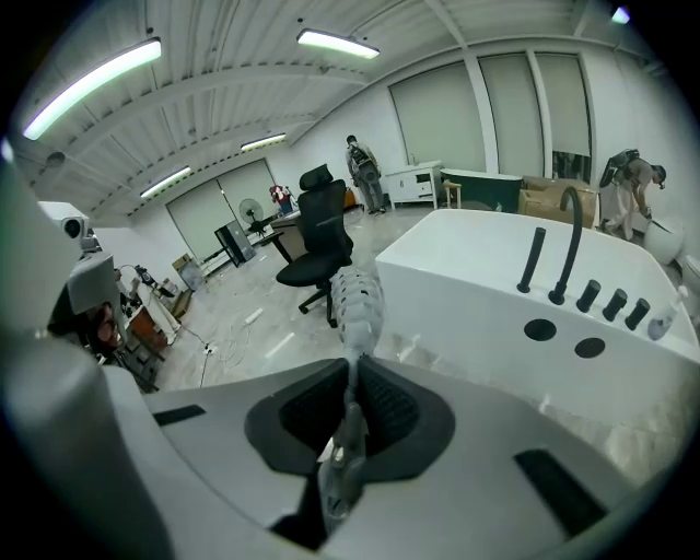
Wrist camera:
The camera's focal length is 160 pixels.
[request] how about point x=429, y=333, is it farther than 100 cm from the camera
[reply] no
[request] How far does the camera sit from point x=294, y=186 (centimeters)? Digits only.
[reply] 527.5
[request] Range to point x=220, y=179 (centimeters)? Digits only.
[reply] 373.0
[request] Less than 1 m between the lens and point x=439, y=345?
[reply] yes
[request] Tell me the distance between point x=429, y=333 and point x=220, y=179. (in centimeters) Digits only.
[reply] 618.5
